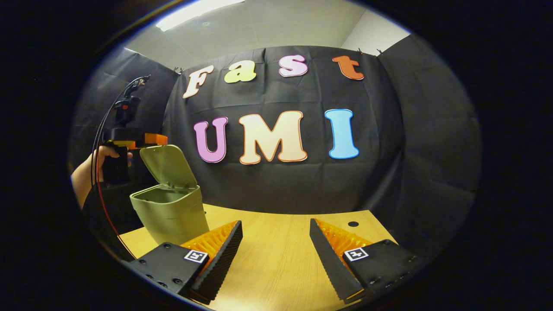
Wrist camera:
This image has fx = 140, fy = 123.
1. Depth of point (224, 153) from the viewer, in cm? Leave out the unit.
77.6
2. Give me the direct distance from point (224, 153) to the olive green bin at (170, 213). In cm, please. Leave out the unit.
57.5
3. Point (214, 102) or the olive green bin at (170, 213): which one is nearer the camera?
olive green bin at (170, 213)
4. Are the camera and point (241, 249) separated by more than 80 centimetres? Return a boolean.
false
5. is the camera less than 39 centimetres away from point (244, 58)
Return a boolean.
false
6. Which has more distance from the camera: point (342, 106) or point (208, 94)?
point (208, 94)
